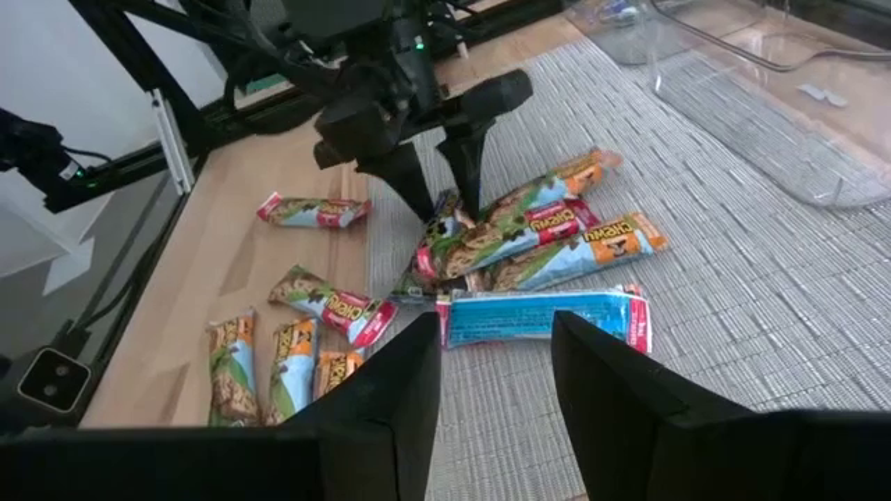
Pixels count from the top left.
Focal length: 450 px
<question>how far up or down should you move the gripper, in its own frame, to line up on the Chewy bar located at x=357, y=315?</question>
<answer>Down by 4.0 in.</answer>
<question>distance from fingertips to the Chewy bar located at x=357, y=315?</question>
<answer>9.1 in.</answer>
